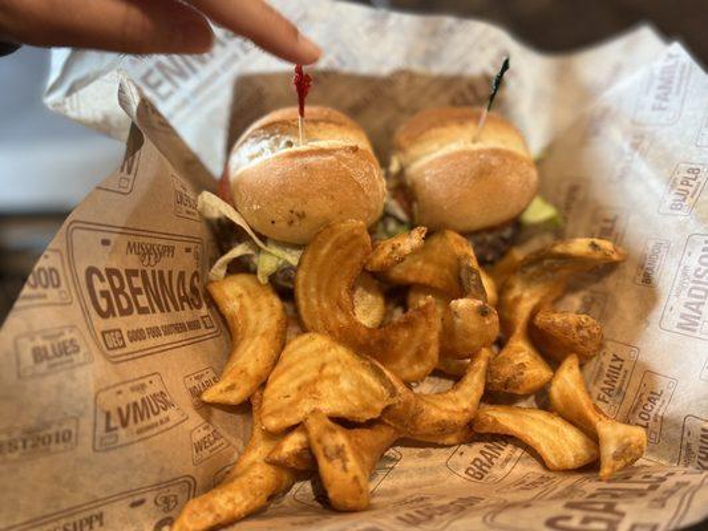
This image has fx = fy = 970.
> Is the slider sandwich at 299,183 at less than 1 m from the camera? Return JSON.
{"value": true}
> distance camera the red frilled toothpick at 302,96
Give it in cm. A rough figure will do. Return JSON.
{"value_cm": 44}
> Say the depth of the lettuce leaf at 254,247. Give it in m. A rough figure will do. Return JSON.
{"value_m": 0.46}
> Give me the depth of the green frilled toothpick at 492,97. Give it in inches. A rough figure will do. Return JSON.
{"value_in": 18}
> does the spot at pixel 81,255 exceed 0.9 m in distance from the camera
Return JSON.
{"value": false}
